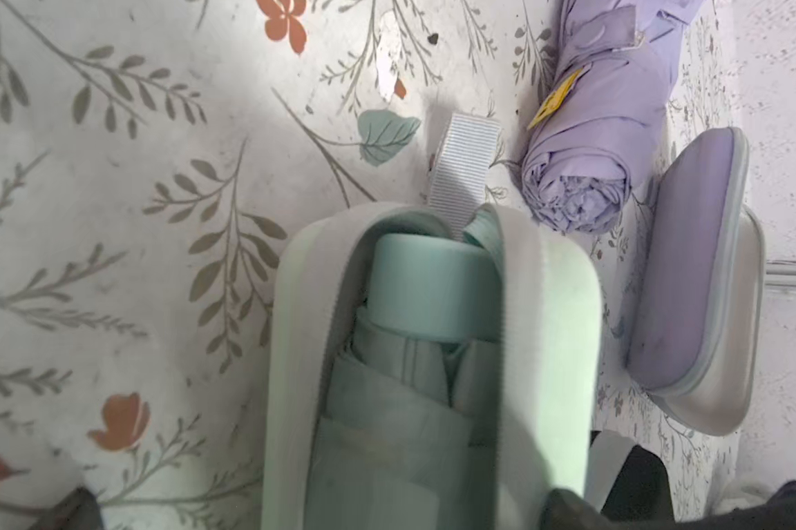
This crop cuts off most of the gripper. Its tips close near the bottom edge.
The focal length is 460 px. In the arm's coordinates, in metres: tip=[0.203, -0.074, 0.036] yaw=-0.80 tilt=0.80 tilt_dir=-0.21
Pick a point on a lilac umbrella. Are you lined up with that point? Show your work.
Lilac umbrella: pixel (612, 79)
Going straight down, the gripper lands at: (260, 461)
Offset right in the image ≈ 0.160 m
Offset up in the image ≈ 0.113 m
Image right, in the arm's axes = (cos(yaw), sin(yaw)) = (cos(-0.80), sin(-0.80)) = (0.697, -0.717)
Image up, in the arm's axes = (-sin(yaw), cos(yaw)) = (0.717, 0.697)
Move = offset right × image right + offset up × image up = 0.160 × (0.697, -0.717) + 0.113 × (0.717, 0.697) = (0.193, -0.036) m
Goal = tip + move = (0.203, -0.074) + (0.193, -0.036) = (0.396, -0.110) m
Length of the move = √(0.193² + (-0.036)²) = 0.196 m
Lined up (within 0.02 m)? 0.196 ≥ 0.02, so no
